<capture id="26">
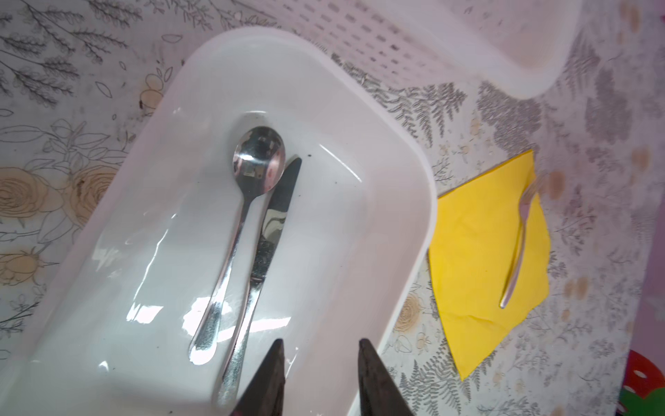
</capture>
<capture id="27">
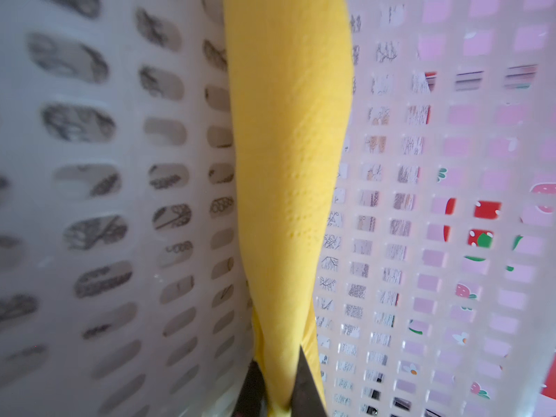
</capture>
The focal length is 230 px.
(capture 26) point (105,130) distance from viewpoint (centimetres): 14
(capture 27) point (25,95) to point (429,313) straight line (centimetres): 13
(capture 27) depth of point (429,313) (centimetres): 9
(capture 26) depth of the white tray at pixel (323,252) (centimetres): 20
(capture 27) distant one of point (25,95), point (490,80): point (490,80)
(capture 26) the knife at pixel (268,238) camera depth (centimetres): 18
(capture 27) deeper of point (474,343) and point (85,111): point (474,343)
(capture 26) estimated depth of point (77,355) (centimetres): 14
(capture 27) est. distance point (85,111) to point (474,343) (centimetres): 14
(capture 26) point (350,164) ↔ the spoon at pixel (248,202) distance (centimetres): 9
